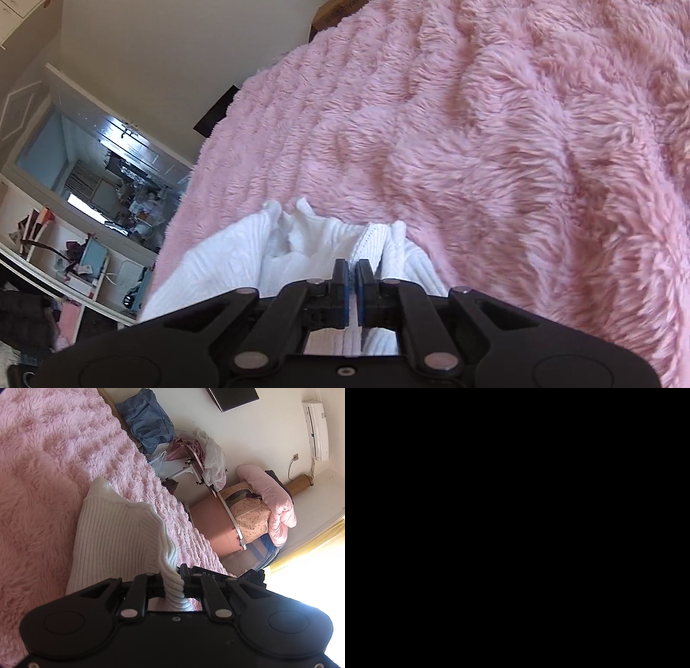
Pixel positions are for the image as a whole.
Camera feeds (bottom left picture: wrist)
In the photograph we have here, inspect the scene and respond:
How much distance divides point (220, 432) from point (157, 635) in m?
1.649

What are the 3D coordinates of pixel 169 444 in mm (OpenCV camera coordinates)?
(-75, -758, 1308)

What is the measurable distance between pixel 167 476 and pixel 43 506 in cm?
138.4

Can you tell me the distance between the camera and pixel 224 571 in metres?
1.140

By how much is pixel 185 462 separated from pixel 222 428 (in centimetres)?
53.7

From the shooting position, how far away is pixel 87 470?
0.243m

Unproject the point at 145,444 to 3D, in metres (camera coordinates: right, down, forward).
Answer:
(-0.251, -0.663, 1.138)

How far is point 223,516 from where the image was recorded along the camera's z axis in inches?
55.44

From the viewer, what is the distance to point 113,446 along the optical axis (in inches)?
15.64

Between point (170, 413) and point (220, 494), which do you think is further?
point (220, 494)

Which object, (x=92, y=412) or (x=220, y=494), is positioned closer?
(x=92, y=412)

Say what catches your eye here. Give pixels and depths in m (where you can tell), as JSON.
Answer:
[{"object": "pink fluffy blanket", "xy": [43, 474], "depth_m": 0.151}, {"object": "blue bag", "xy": [149, 422], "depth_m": 1.022}, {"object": "pink cabinet", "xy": [215, 527], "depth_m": 1.408}, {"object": "white ribbed knit garment", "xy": [116, 537]}]

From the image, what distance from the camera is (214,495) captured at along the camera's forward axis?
1444 millimetres

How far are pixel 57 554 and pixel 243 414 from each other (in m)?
1.728

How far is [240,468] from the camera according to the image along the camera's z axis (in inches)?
61.27

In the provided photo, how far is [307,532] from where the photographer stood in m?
1.390

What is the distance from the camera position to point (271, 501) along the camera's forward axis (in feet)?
3.852
